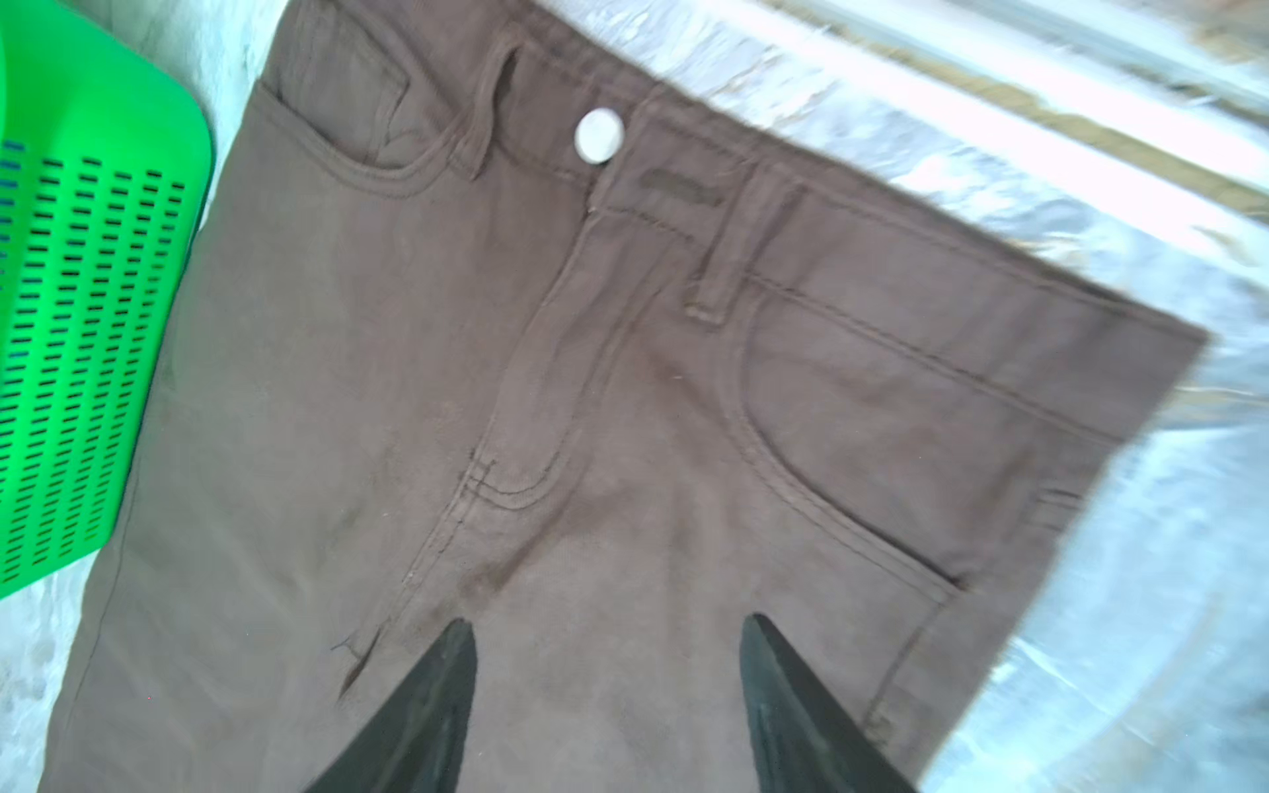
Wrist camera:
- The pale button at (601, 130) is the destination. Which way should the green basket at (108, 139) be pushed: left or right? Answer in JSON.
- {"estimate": "right"}
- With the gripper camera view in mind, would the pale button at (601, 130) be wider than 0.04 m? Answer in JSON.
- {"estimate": false}
